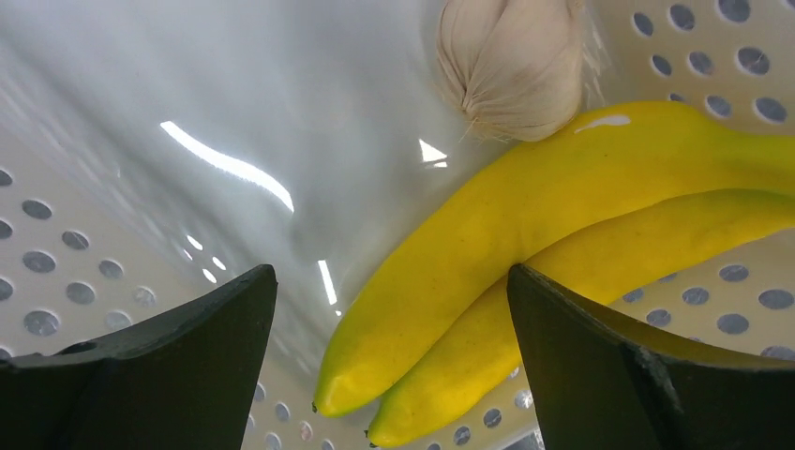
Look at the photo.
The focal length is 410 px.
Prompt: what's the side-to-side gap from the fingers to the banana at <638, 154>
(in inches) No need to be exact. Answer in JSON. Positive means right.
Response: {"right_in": 3}

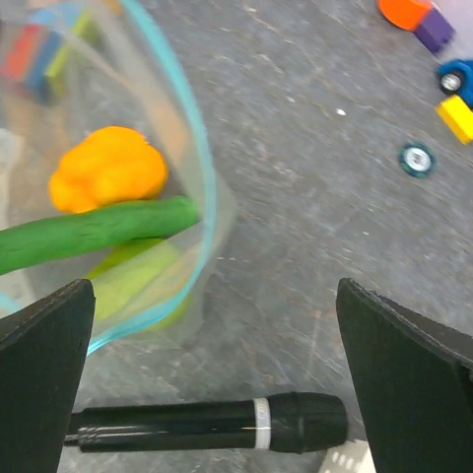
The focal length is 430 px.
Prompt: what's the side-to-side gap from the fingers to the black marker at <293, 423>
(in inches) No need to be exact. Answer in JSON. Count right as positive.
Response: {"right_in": 2}

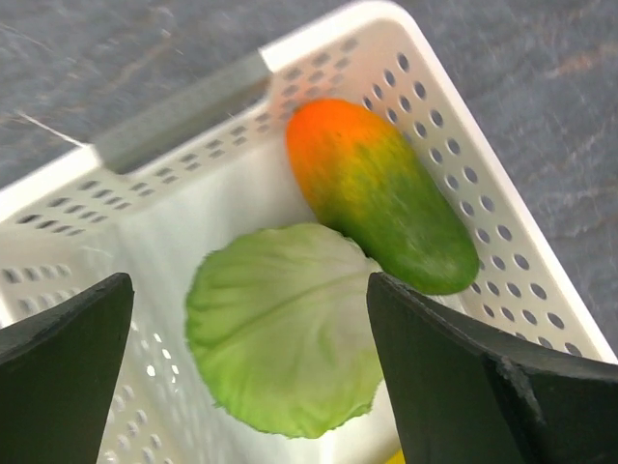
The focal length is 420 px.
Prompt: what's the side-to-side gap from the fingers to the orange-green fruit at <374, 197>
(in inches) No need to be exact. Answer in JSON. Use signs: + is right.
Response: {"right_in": 2}

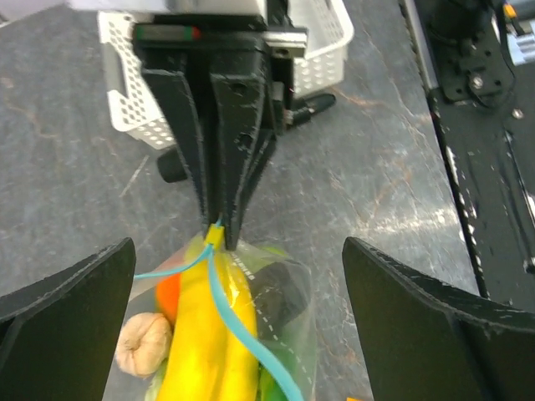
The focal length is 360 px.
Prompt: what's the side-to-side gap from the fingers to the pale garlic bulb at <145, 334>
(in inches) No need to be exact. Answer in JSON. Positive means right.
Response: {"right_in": -3}

